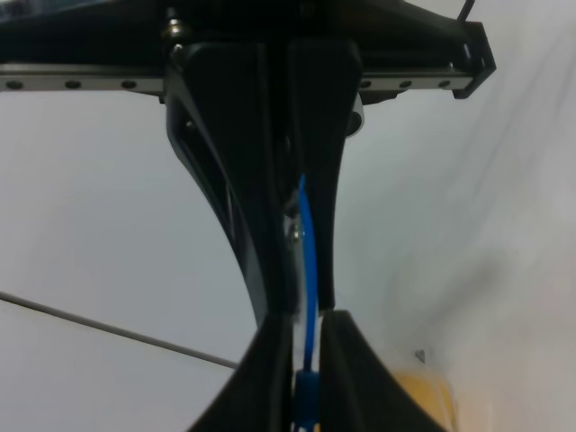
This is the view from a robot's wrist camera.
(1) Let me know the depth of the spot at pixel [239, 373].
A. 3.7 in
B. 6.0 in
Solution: A
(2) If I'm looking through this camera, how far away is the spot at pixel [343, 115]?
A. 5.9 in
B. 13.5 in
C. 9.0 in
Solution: A
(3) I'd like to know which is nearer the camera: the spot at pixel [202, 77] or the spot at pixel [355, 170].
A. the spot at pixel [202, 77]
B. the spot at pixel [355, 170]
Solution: A
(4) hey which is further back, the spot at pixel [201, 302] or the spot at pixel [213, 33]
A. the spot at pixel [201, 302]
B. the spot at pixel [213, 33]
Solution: A
